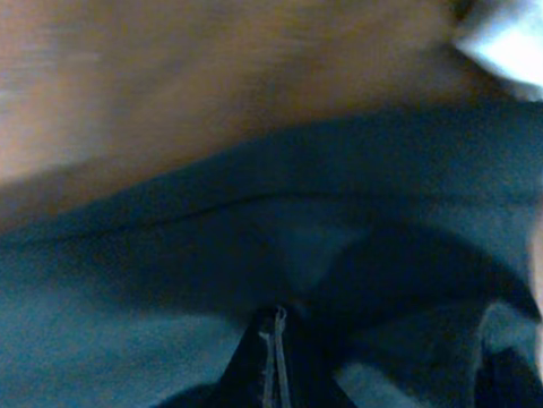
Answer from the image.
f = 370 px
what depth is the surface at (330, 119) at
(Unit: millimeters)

81

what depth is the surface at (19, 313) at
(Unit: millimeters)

96

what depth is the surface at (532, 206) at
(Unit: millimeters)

86

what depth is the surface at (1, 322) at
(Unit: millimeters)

97

